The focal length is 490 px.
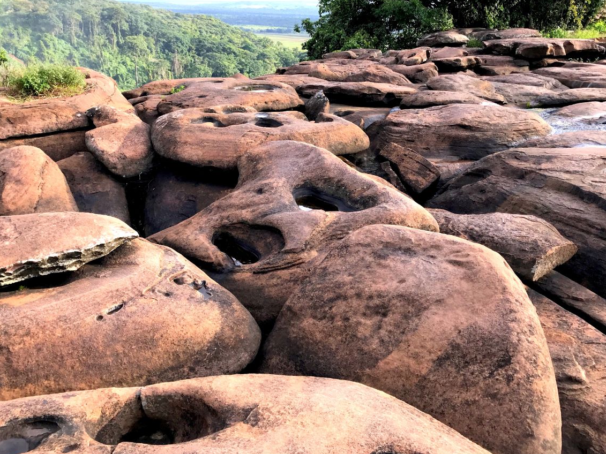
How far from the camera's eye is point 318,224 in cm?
459

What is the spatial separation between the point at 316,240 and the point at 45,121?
492 centimetres

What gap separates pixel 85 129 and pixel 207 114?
195cm

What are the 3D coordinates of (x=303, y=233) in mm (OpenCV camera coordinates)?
(0, 62, 4528)

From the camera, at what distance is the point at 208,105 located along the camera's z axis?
27.4ft

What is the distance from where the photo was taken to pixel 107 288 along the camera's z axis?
3.56 metres

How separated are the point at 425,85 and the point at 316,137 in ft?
19.0

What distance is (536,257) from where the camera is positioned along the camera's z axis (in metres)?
4.45

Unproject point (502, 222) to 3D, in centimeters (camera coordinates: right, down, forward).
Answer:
(200, -5, 493)

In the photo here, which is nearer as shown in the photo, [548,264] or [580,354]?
[580,354]

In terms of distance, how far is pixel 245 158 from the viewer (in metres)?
6.11

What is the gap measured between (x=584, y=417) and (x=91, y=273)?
12.2 ft

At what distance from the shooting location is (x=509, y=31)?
1985 cm

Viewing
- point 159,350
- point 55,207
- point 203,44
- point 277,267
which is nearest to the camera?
point 159,350

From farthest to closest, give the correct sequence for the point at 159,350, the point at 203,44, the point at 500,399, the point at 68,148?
the point at 203,44 > the point at 68,148 > the point at 159,350 > the point at 500,399

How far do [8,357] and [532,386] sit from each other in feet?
10.5

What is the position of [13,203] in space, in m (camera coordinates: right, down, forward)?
(-3.14, -0.26, 5.26)

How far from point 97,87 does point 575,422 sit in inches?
324

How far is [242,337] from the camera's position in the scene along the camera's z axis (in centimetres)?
367

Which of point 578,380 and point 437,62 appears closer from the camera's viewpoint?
point 578,380

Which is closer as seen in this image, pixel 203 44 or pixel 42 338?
pixel 42 338

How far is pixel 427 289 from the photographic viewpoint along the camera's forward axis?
3288 mm

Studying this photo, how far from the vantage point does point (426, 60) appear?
14877 mm
